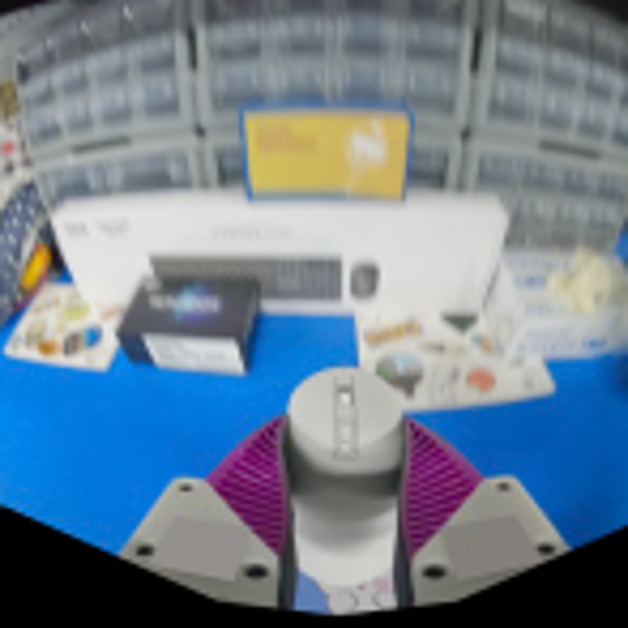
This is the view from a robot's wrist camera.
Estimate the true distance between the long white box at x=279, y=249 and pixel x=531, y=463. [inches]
12.9 in
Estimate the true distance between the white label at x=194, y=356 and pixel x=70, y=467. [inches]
7.3 in
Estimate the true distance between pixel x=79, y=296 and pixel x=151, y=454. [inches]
11.5 in
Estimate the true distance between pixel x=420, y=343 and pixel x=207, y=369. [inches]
9.0 in
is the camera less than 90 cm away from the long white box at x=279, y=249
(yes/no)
yes
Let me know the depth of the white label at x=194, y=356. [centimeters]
36.3 cm
